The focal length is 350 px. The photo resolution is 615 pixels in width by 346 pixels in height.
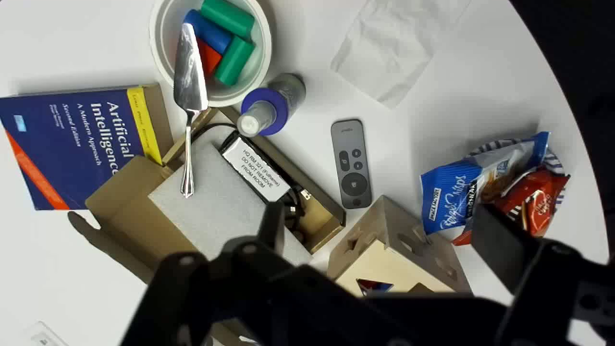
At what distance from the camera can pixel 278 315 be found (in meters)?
0.10

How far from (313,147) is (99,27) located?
346 mm

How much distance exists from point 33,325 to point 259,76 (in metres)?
0.77

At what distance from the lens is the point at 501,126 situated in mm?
479

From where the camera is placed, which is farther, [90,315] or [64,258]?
[90,315]

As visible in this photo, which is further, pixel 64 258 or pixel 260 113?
pixel 64 258

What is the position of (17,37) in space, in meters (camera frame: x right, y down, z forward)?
(-0.429, -0.202, 0.519)

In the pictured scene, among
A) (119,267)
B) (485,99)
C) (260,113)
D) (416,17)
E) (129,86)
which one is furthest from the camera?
(119,267)

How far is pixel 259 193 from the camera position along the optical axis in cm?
52.5

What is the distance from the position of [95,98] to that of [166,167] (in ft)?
0.44

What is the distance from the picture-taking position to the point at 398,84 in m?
0.47

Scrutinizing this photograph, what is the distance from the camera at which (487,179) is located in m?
0.42

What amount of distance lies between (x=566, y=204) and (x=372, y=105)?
0.32 meters

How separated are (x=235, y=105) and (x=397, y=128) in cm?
23.5

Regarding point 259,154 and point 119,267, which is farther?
point 119,267

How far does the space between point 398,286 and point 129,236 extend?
1.356ft

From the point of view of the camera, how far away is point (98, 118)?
505mm

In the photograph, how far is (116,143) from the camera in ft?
1.70

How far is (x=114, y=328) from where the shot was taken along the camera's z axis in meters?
0.73

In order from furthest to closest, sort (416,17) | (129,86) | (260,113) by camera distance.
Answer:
(129,86), (416,17), (260,113)

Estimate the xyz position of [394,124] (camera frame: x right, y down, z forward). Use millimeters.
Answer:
(120, -70, 497)

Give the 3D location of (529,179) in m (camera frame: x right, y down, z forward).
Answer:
(0.267, 0.007, 0.428)

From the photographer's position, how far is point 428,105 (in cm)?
48.1
